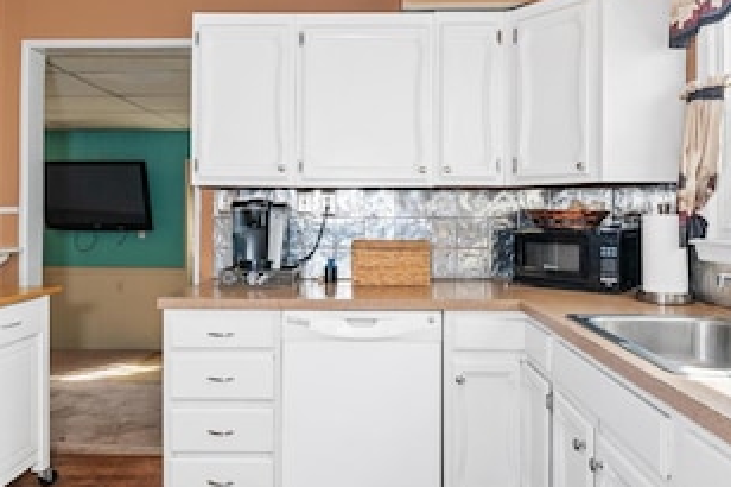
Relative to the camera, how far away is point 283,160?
2723mm

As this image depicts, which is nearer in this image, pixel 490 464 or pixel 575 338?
pixel 575 338

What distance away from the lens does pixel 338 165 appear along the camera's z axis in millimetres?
2708

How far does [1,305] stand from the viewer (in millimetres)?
2401

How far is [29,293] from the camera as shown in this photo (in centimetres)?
264

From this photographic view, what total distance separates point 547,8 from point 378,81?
29.7 inches

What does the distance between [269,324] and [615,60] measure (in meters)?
1.64

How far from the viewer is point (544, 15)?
2.49 m

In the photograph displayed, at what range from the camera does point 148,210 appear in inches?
264

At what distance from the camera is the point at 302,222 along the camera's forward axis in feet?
9.86

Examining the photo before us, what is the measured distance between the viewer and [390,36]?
2.65 meters

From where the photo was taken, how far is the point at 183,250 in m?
6.85

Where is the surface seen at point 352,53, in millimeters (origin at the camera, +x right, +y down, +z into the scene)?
(-56, -835, 2674)

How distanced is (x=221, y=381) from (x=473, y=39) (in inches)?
68.7

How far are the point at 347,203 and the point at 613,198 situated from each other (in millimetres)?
1203

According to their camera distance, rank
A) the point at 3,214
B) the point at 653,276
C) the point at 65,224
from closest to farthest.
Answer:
the point at 653,276, the point at 3,214, the point at 65,224

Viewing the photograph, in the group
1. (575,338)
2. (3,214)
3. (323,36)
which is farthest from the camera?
(3,214)

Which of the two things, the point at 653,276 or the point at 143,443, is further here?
the point at 143,443

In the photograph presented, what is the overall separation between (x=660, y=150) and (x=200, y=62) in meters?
1.93

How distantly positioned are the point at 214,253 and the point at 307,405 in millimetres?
1053

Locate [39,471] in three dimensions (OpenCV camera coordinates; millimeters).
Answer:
(-1432, 992, 2804)

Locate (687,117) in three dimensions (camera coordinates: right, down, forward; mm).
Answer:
(1132, -447, 2152)

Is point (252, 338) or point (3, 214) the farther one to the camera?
point (3, 214)
